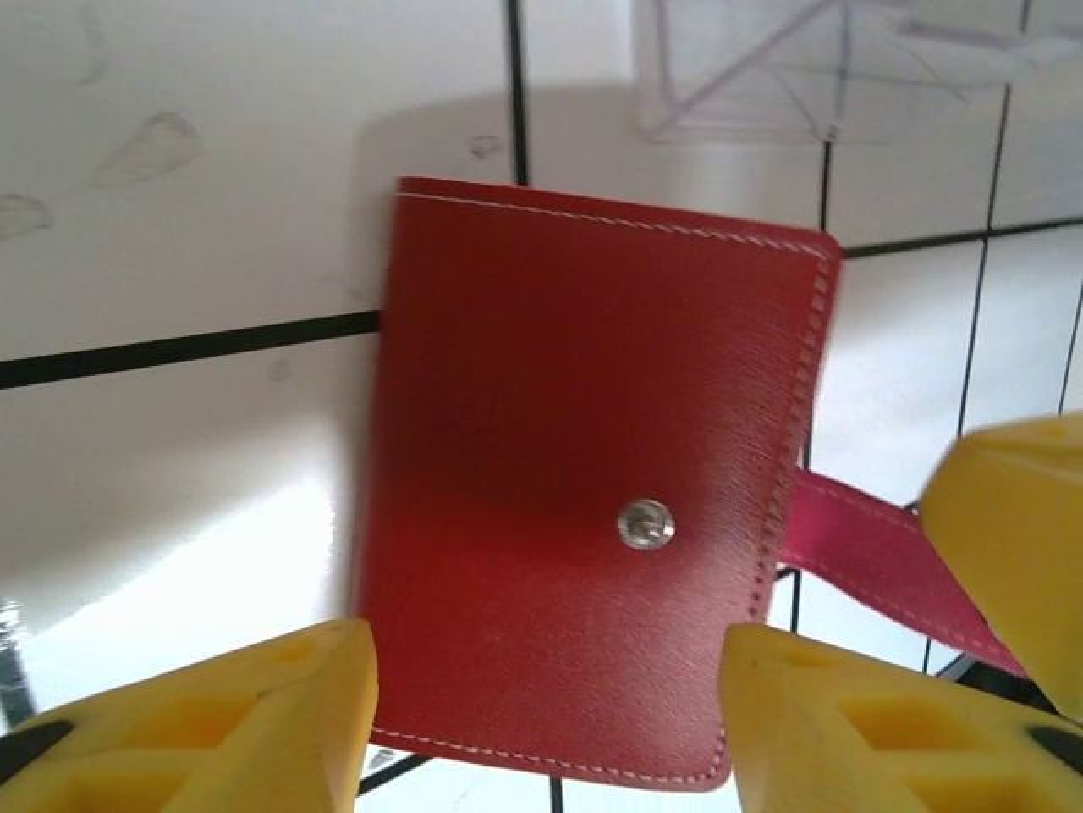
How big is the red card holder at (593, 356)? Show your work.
Actual size ≈ 10.3 cm
Edges: (540, 771), (621, 204)
Size in pixels = √((621 − 540)² + (771 − 204)²) = 573 px
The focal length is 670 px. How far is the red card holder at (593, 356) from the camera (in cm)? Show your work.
Depth = focal length × actual size ÷ size in pixels = 670 × 10.3 ÷ 573 = 12.0 cm
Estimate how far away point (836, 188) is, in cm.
18.9
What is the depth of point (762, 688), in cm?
7.8
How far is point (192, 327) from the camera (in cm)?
10.7
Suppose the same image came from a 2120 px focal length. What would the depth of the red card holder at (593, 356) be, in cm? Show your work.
Depth = focal length × actual size ÷ size in pixels = 2120 × 10.3 ÷ 573 = 38.1 cm
